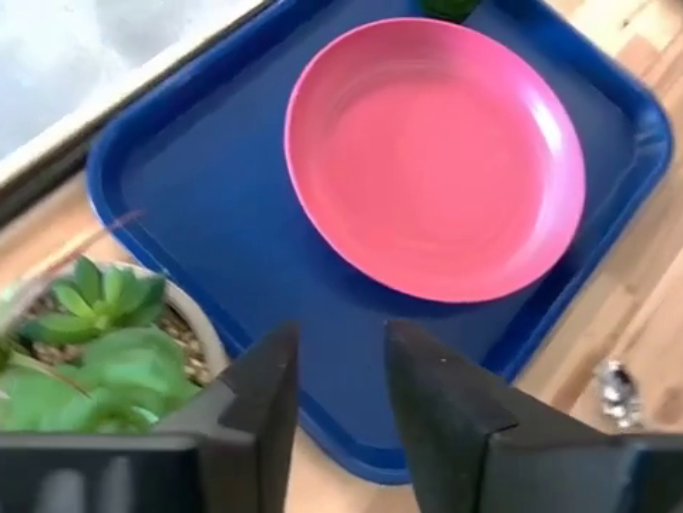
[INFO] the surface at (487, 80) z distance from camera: 433 millimeters.
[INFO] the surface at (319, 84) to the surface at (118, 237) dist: 200 millimeters.
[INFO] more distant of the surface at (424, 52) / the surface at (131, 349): The surface at (424, 52).
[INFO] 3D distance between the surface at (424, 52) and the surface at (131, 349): 368 millimeters.
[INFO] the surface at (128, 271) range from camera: 212 millimeters.
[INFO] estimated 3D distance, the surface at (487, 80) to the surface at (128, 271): 363 millimeters.
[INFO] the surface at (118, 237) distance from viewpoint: 321 millimeters.
